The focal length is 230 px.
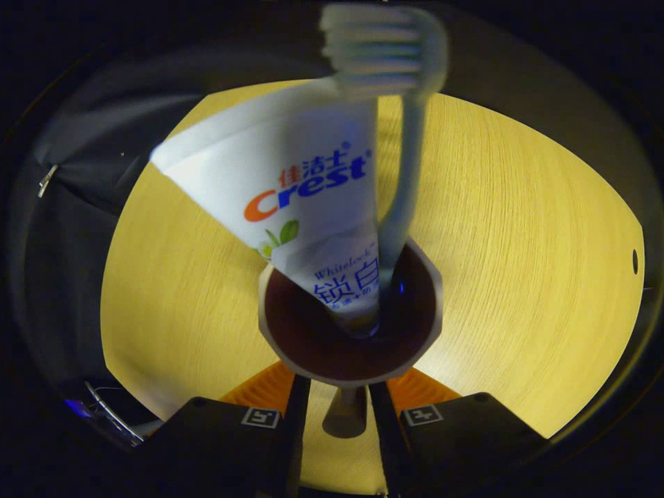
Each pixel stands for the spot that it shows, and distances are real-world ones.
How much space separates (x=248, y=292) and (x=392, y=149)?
0.737 feet

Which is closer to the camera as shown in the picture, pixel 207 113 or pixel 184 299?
pixel 184 299

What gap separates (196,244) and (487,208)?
0.321m

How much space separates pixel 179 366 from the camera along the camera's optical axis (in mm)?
205

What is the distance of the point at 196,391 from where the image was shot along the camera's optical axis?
0.636ft

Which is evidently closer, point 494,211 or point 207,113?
point 494,211

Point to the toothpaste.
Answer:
(299, 200)

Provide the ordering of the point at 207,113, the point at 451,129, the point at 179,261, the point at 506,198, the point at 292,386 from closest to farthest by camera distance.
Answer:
the point at 292,386
the point at 506,198
the point at 451,129
the point at 179,261
the point at 207,113

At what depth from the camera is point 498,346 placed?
0.149 m

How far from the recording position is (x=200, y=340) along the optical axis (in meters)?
0.204

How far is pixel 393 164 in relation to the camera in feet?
0.677

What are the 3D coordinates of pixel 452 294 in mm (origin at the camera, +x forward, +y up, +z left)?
(171, -45, -105)

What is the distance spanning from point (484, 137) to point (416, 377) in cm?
29.2

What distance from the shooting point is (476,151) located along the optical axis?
7.57 inches

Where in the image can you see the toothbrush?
(402,187)

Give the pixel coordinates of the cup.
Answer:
[351, 325]

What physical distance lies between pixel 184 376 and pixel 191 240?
210mm

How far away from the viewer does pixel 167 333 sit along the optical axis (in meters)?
0.219

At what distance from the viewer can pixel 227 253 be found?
8.59 inches

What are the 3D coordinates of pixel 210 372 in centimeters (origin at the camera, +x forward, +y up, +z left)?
(19.5, -16.4, 14.4)
